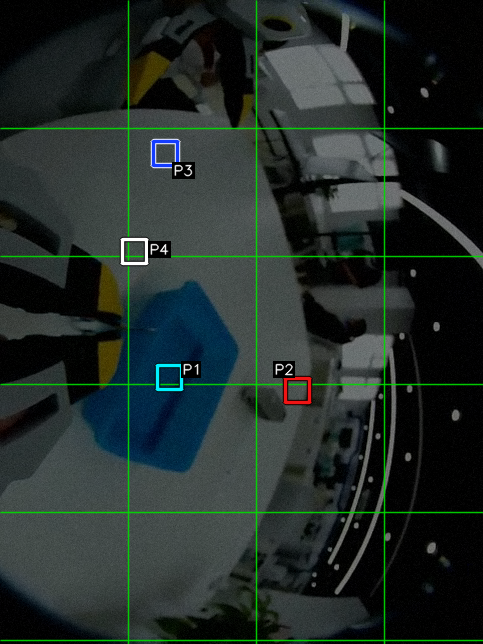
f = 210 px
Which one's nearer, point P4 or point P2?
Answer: point P4
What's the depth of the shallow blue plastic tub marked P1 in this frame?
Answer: around 9.6 inches
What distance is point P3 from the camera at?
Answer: around 8.6 inches
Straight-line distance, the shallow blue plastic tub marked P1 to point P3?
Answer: around 11.9 inches
